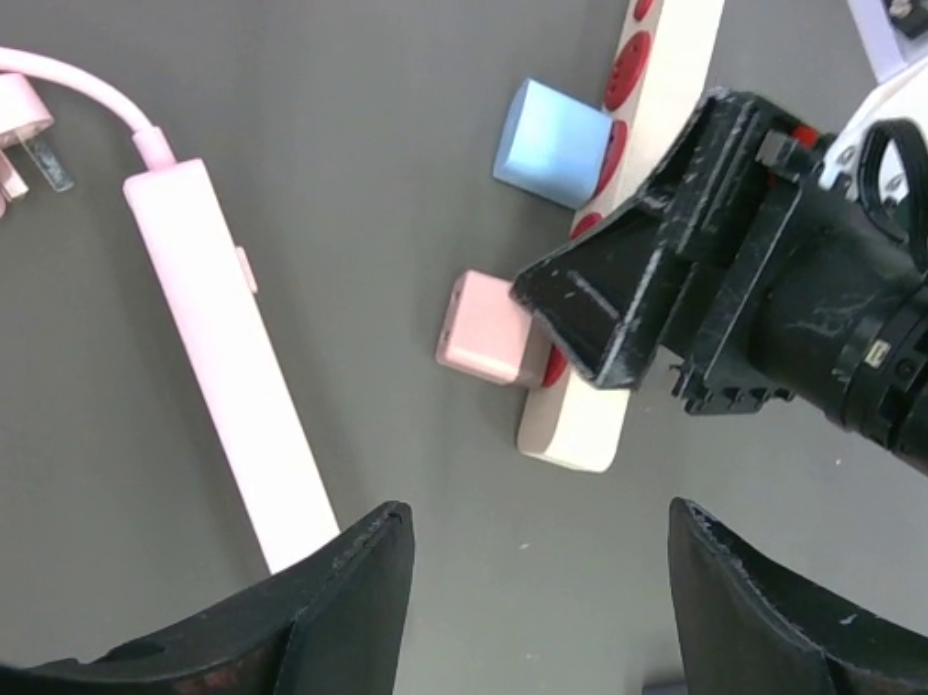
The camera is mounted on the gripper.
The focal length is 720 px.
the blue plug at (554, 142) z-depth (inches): 12
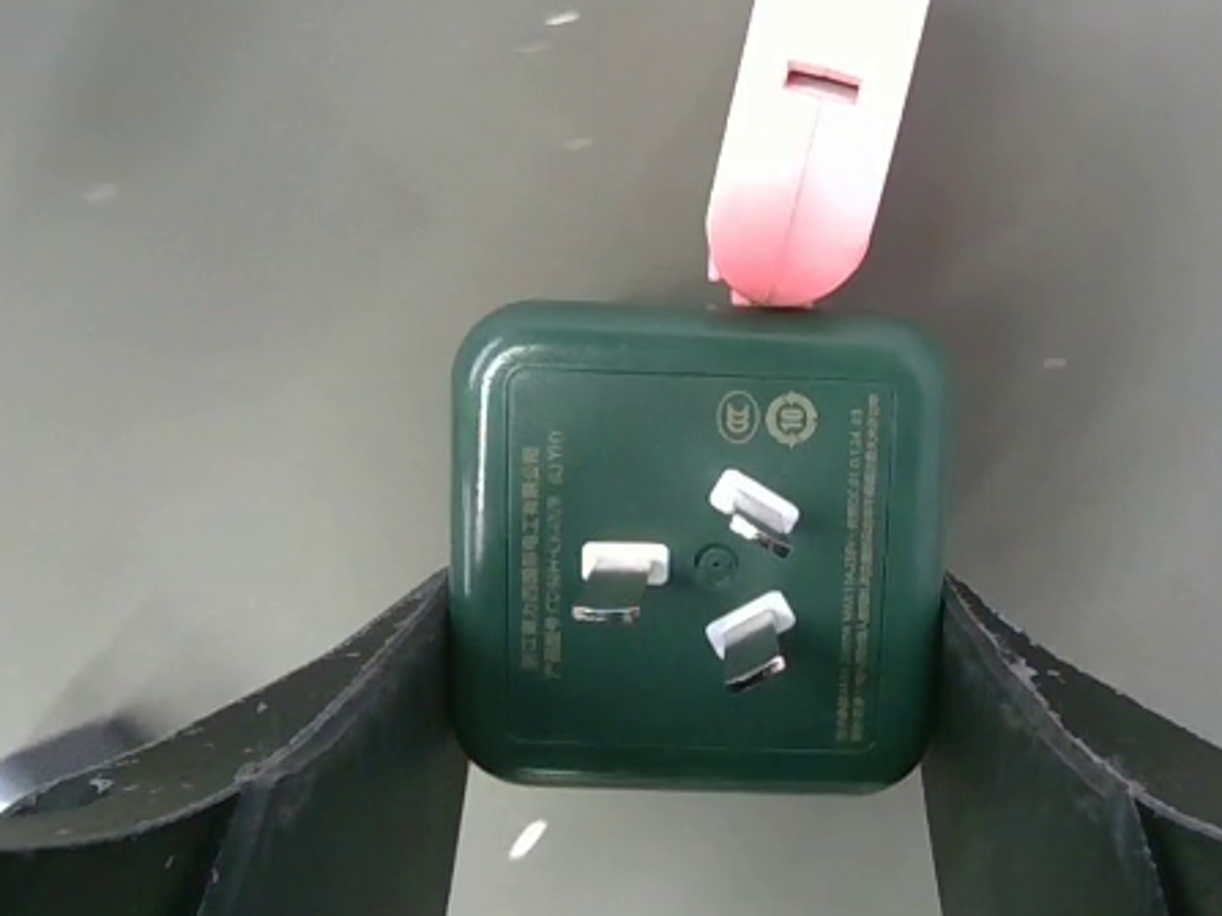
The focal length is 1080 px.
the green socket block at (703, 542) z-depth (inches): 5
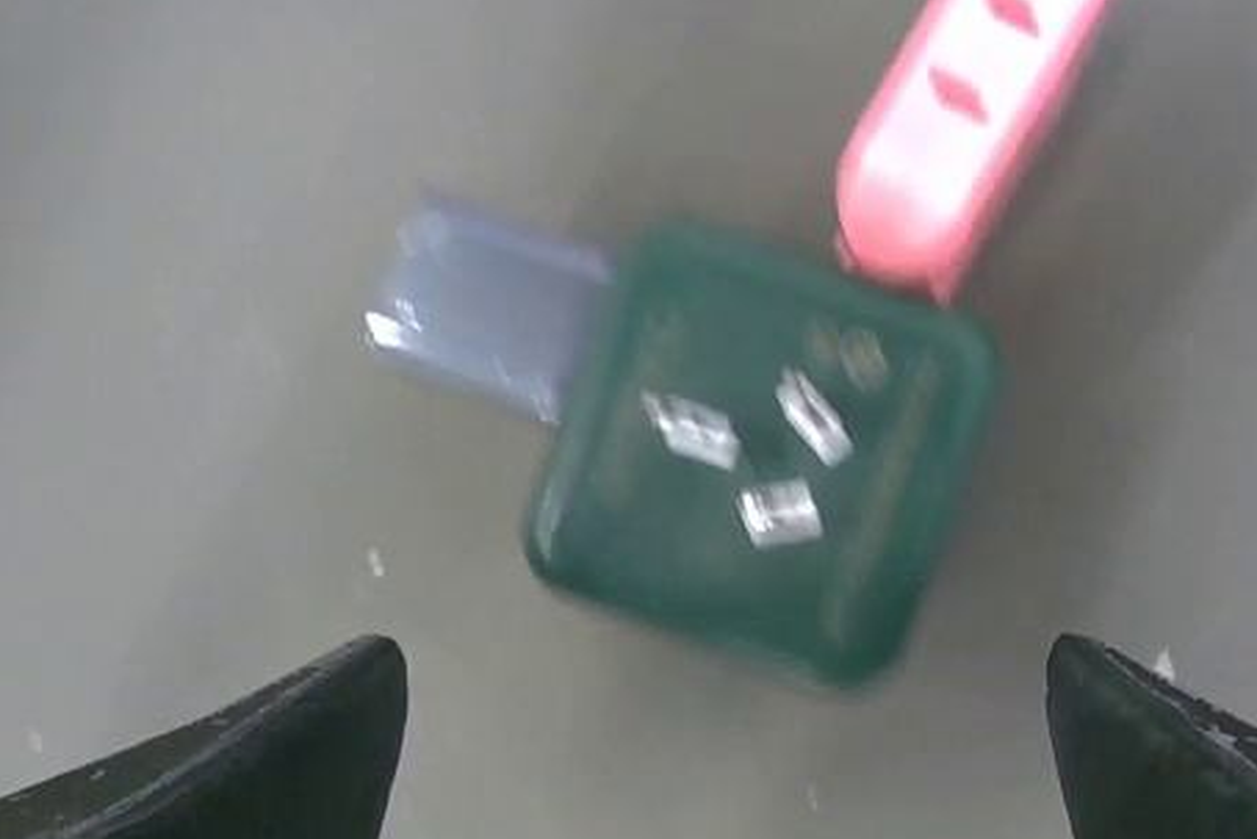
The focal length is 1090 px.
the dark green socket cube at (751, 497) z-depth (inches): 6
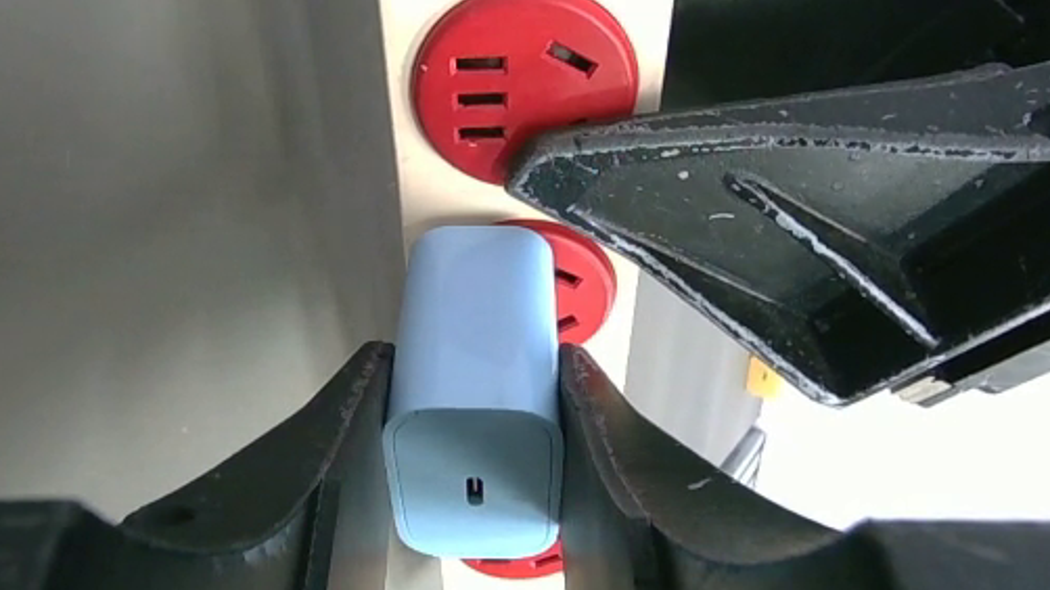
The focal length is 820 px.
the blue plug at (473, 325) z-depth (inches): 5
